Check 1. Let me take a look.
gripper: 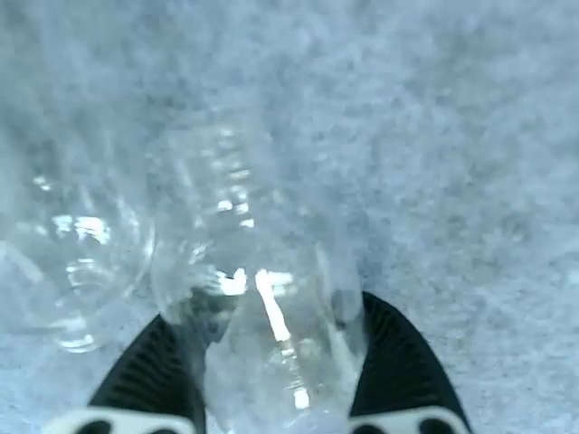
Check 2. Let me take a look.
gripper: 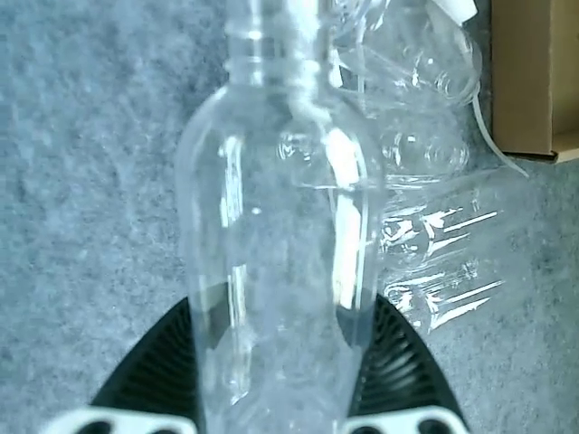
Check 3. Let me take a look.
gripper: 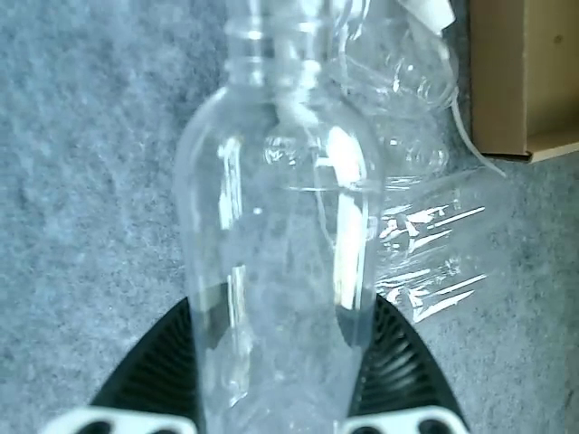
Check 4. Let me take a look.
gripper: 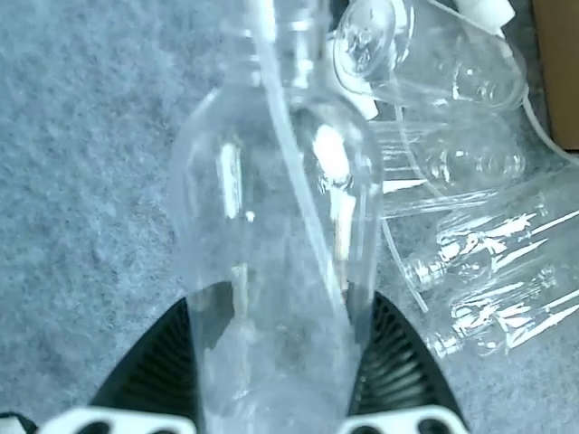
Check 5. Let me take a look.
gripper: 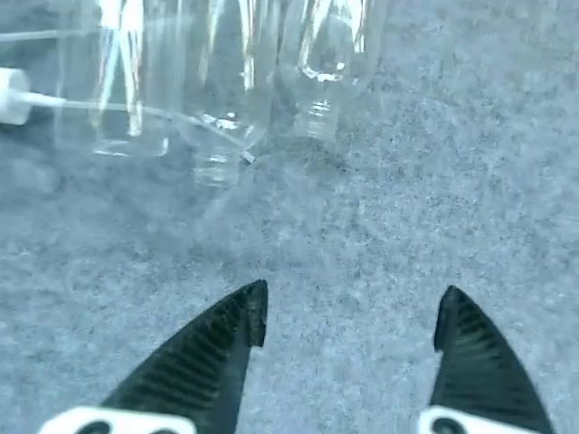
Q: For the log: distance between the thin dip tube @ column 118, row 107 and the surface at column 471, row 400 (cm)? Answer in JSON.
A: {"result_cm": 18.4}
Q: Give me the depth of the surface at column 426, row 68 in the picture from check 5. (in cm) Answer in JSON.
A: {"result_cm": 20.3}
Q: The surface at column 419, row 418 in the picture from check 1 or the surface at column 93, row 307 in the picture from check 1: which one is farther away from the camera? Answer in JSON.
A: {"result": "surface at column 93, row 307 in the picture from check 1"}
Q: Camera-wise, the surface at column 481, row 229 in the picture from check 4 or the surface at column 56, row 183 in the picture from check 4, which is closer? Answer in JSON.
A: {"result": "surface at column 56, row 183 in the picture from check 4"}
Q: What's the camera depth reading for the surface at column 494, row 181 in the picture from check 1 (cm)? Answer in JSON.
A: {"result_cm": 10.4}
